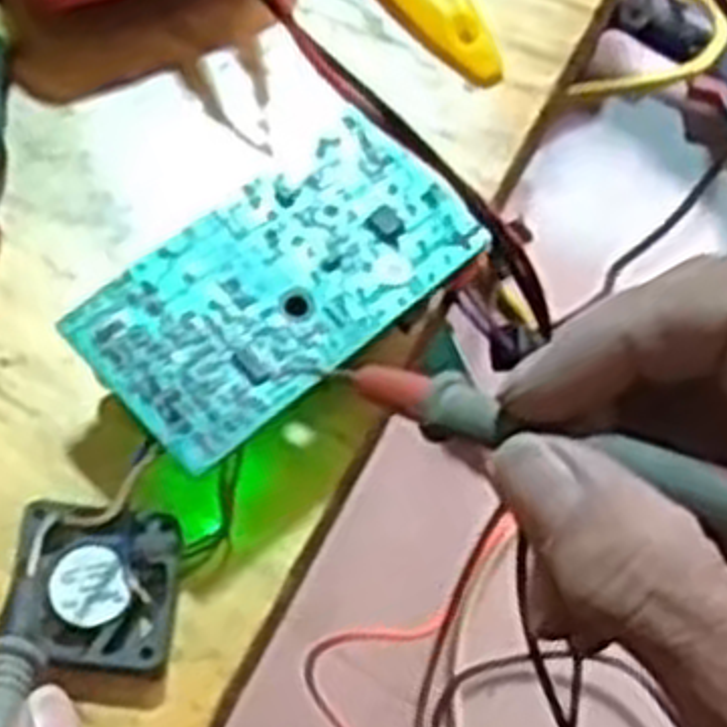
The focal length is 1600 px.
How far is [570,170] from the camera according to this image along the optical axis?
3.661 ft

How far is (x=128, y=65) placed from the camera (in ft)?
1.54

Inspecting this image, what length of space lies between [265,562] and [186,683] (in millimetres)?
36

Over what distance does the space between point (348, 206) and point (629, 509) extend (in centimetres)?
15.3

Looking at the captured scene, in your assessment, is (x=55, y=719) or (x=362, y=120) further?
(x=362, y=120)

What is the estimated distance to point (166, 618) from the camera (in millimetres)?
392

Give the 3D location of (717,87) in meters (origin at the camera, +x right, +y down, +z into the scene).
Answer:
(0.231, -0.180, 1.068)

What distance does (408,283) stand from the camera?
1.327ft

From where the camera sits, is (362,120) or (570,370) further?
(362,120)

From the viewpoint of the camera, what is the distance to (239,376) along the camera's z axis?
392 millimetres

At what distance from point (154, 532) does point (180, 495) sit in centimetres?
2.0

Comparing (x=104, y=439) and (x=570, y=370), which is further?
(x=104, y=439)

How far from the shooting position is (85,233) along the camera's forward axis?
0.45 metres

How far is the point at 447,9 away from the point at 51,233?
13.3 cm

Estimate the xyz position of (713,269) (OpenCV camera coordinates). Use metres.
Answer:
(0.063, -0.017, 0.295)

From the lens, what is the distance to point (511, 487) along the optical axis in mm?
297

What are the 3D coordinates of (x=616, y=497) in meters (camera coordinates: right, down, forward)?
(0.045, 0.024, 0.286)

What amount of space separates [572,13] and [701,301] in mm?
216

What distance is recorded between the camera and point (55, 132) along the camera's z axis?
45.8 cm

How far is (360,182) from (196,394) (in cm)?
7.3

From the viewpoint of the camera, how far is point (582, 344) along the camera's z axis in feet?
0.97
